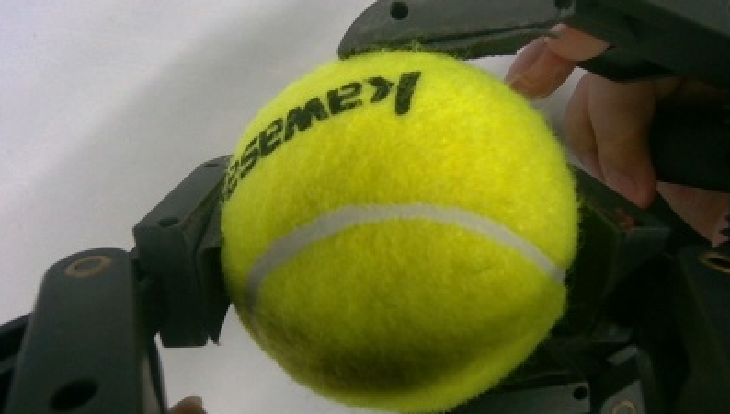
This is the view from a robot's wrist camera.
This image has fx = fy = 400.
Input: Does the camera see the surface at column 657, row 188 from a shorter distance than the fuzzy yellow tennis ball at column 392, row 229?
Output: No
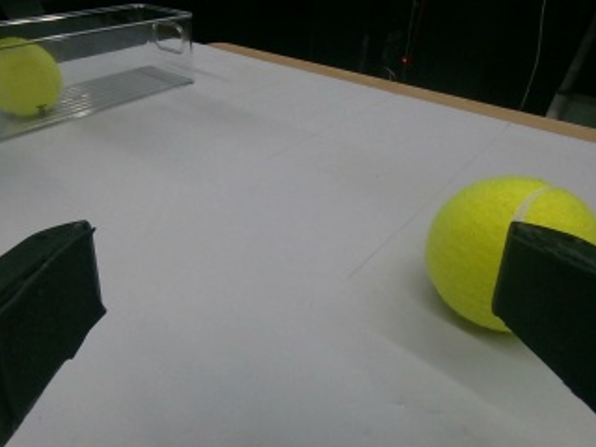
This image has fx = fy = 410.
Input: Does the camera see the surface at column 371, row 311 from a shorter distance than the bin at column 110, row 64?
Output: Yes
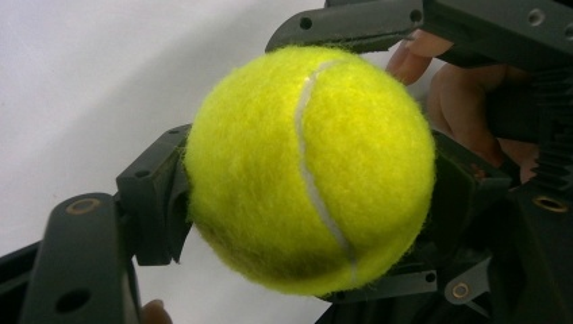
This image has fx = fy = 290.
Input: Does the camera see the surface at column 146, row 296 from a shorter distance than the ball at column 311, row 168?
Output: No
